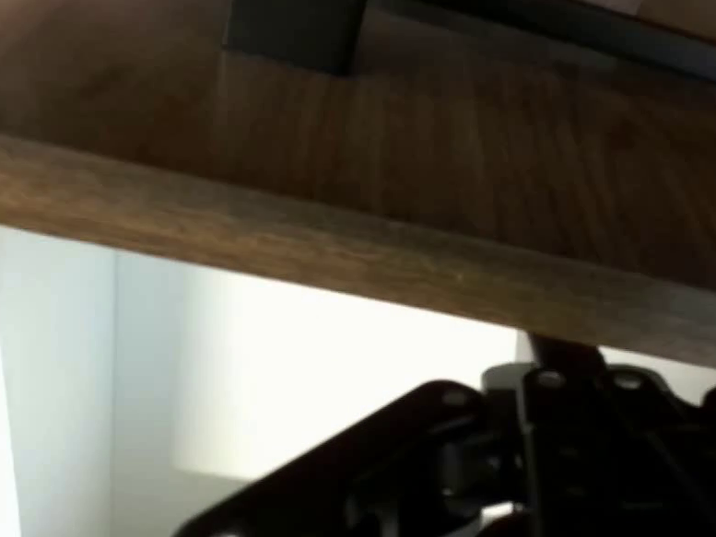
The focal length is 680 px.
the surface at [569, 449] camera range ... 0.096 meters
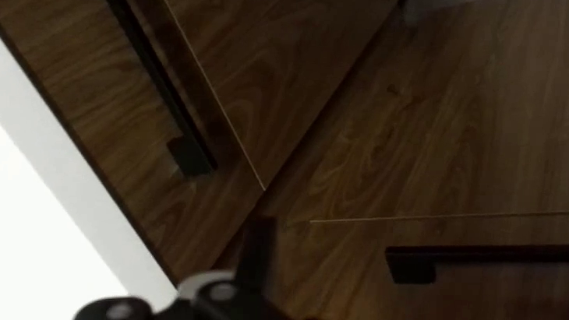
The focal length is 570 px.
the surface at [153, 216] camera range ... 0.467 meters
